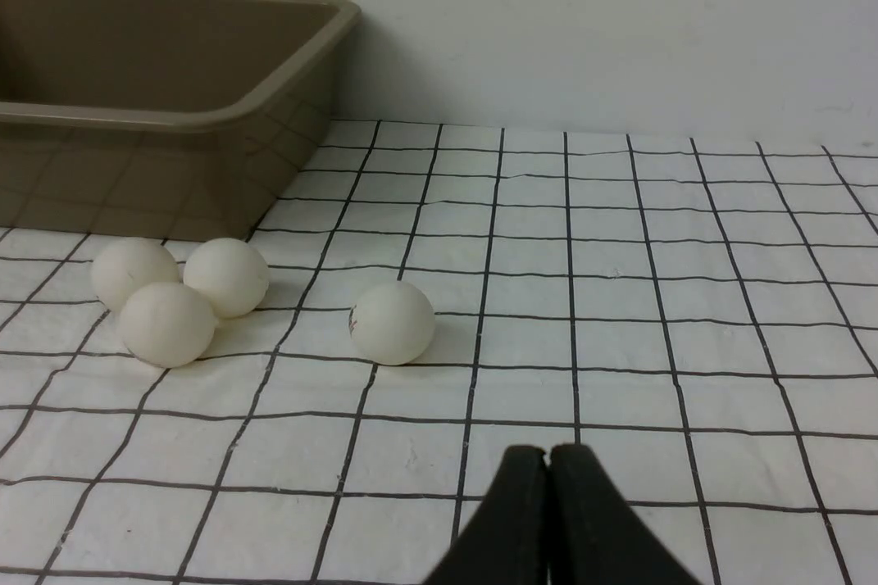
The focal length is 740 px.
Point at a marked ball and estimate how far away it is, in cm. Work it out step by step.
Position in the image: (391, 323)
Edge pixels: (349, 331), (435, 317)
Size in pixels = √((435 - 349)² + (331 - 317)²) = 87 px
True size ≈ 4.0 cm
Depth = focal length · true size / size in pixels = 740 · 4.0 / 87 = 34.0 cm
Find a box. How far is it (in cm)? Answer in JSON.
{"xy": [164, 115], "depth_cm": 36.8}
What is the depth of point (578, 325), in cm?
38.6
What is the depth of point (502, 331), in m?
0.38
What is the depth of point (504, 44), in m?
0.55
